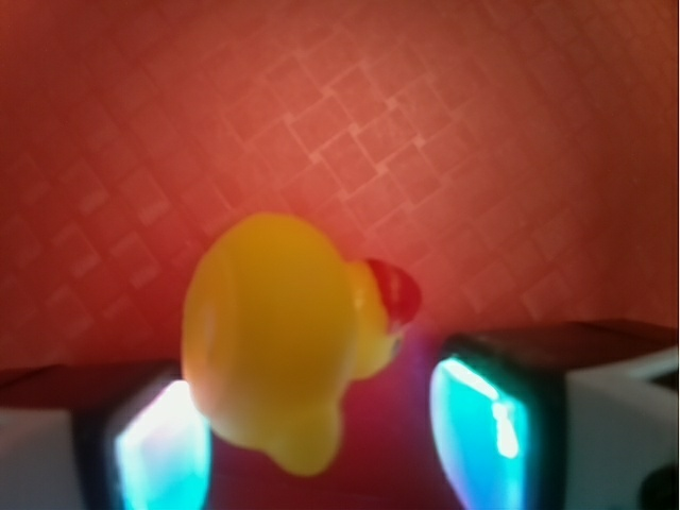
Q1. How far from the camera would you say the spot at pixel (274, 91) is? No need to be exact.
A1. Around 6 centimetres

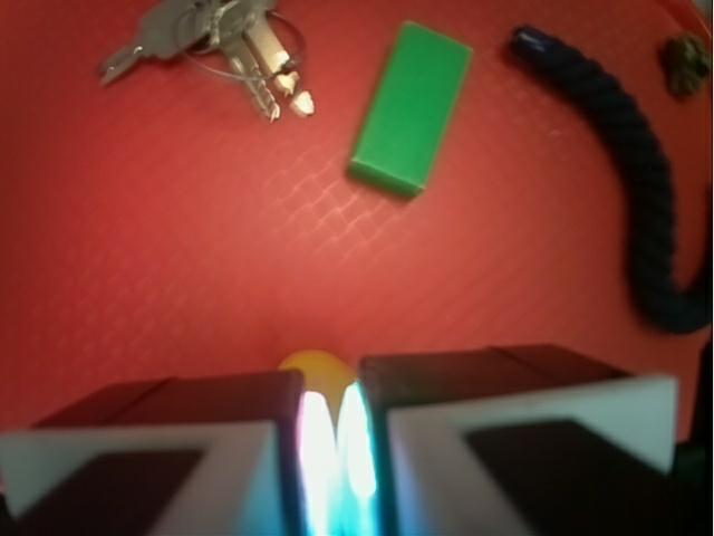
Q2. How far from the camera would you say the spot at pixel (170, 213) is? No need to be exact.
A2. Around 14 centimetres

